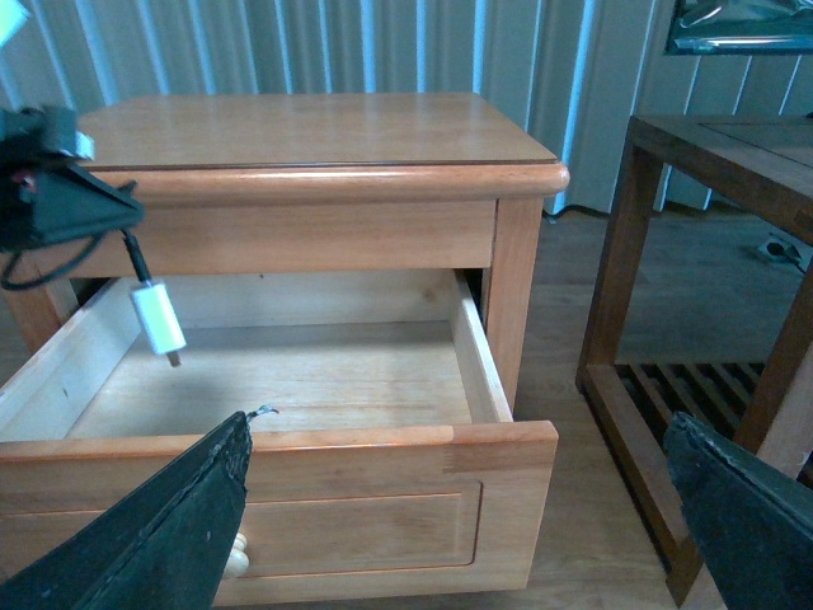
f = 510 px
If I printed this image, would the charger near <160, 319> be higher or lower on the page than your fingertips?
In the image, the charger near <160, 319> appears higher than the fingertips.
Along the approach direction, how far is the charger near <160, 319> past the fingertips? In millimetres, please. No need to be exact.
180 mm ahead.
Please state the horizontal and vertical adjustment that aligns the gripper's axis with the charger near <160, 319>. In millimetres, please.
You'd move 155 mm to the left and 84 mm down.
